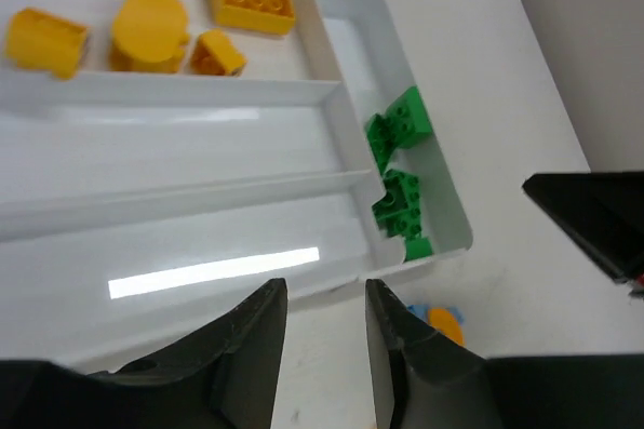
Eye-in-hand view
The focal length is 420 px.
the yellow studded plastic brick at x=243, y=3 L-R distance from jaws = 0.077 meters left
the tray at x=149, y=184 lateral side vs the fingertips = left
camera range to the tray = 0.273 meters
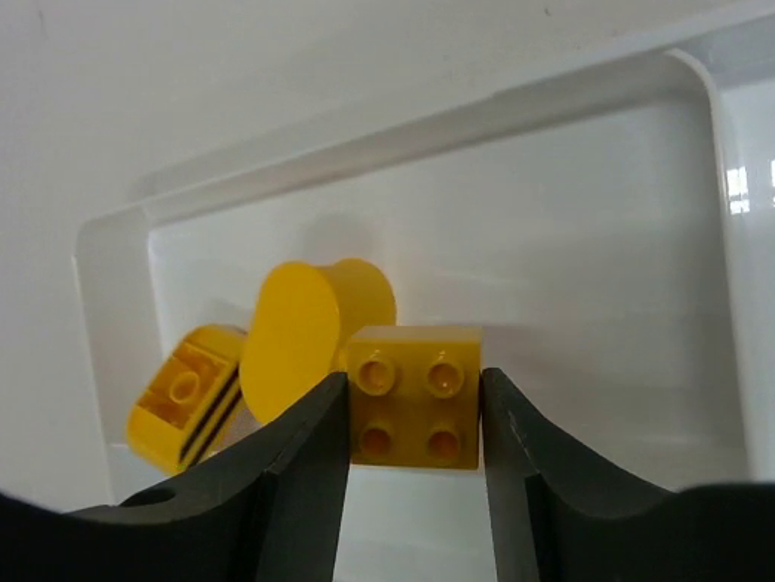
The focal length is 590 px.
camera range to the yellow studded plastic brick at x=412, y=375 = 0.138 meters
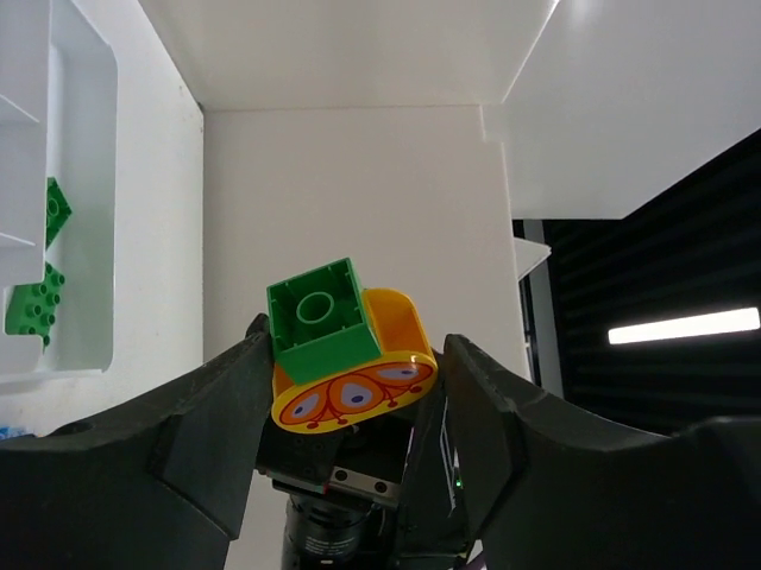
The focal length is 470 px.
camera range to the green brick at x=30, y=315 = 0.307 meters
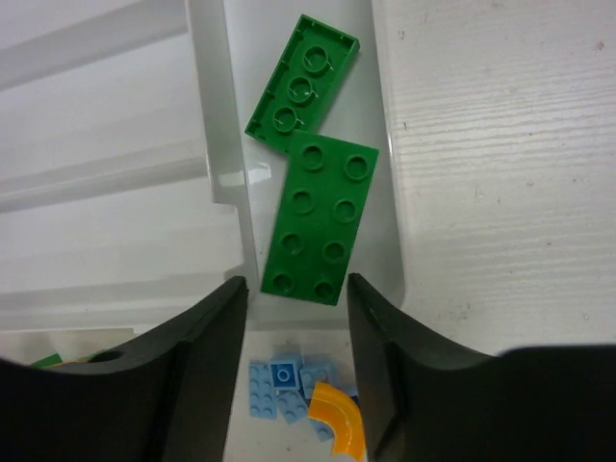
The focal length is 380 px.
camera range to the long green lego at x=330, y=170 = 0.146 meters
